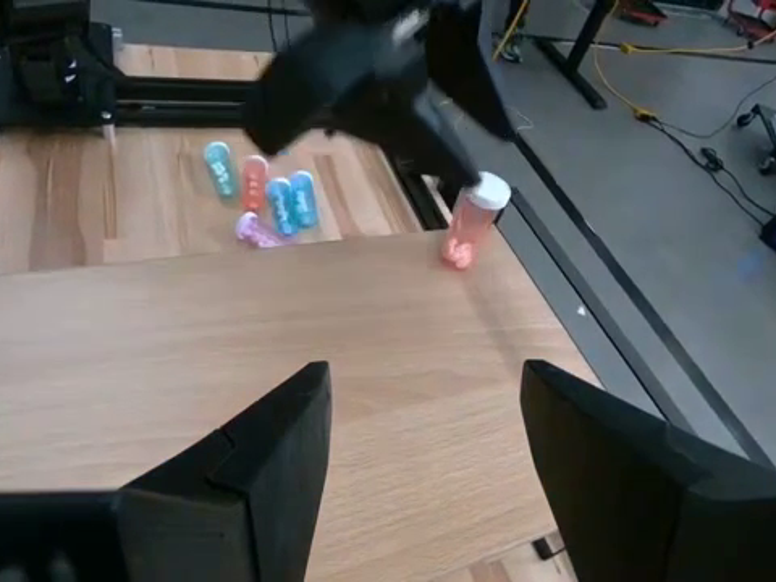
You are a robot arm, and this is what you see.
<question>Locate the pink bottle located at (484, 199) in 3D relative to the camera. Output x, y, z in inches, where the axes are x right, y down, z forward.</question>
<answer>(2.2, -2.0, 11.7)</answer>
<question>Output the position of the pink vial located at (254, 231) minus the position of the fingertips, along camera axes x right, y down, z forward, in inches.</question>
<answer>(-5.4, -2.9, 15.5)</answer>
